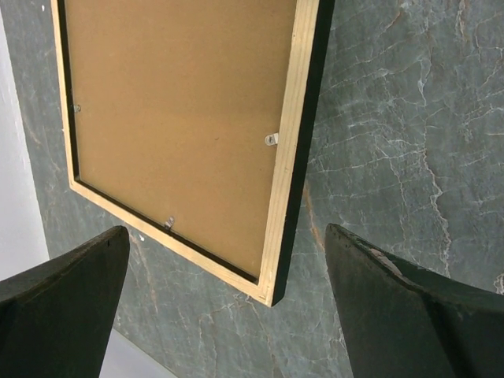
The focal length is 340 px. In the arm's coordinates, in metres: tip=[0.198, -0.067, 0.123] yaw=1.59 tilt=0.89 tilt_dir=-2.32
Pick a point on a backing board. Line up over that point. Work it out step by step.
Backing board: at (183, 70)
Spot straight below the gripper: (339, 177)
Gap right in the picture ≈ -0.140 m
Gap up in the picture ≈ 0.072 m
Picture right, in the arm's axes = (cos(yaw), sin(yaw)) = (cos(1.59), sin(1.59)) = (-0.019, 1.000)
Picture up, in the arm's axes = (-sin(yaw), cos(yaw)) = (-1.000, -0.019)
Move = gap right * picture right + gap up * picture up = -0.140 * (-0.019, 1.000) + 0.072 * (-1.000, -0.019) = (-0.069, -0.141) m
New position = tip + move = (0.198, -0.067) + (-0.069, -0.141) = (0.129, -0.208) m
Length of the move = sqrt((-0.069)^2 + (-0.141)^2) = 0.157 m
Lined up before moving (within 0.02 m)? 0.157 >= 0.02, so no
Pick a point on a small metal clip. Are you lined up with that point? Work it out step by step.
Small metal clip: at (272, 138)
Spot straight below the gripper: (339, 177)
Gap right in the picture ≈ -0.049 m
Gap up in the picture ≈ 0.024 m
Picture right, in the arm's axes = (cos(yaw), sin(yaw)) = (cos(1.59), sin(1.59)) = (-0.019, 1.000)
Picture up, in the arm's axes = (-sin(yaw), cos(yaw)) = (-1.000, -0.019)
Move = gap right * picture right + gap up * picture up = -0.049 * (-0.019, 1.000) + 0.024 * (-1.000, -0.019) = (-0.023, -0.049) m
New position = tip + move = (0.198, -0.067) + (-0.023, -0.049) = (0.175, -0.116) m
Length of the move = sqrt((-0.023)^2 + (-0.049)^2) = 0.054 m
Lined up (within 0.02 m)? 0.054 >= 0.02, so no
